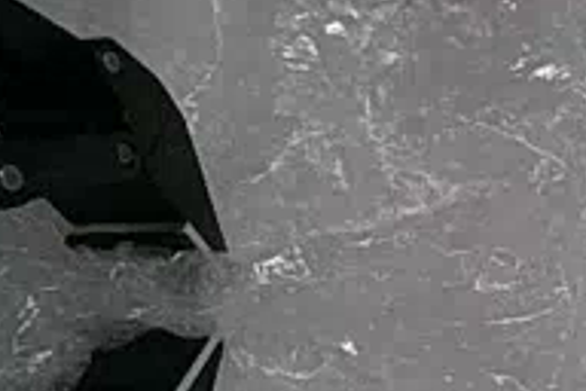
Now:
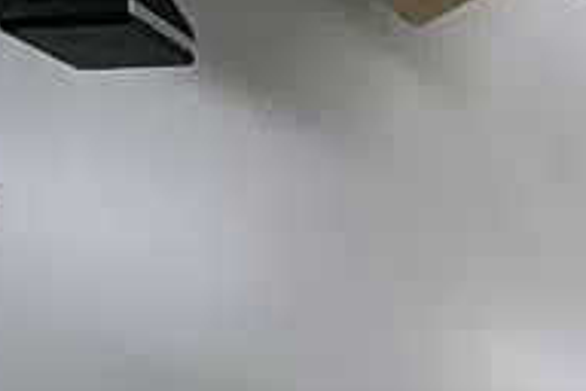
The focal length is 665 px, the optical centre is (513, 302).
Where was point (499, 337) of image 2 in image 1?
out of view
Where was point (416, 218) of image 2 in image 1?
out of view
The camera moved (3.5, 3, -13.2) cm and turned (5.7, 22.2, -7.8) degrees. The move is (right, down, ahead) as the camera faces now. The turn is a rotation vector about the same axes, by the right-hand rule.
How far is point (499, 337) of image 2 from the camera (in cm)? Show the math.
Same point in image 1: out of view, so can't triangulate
Depth by eye ≈ 44.9 cm
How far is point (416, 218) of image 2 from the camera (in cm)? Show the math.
Same point in image 1: out of view, so can't triangulate
Depth by eye ≈ 38.6 cm
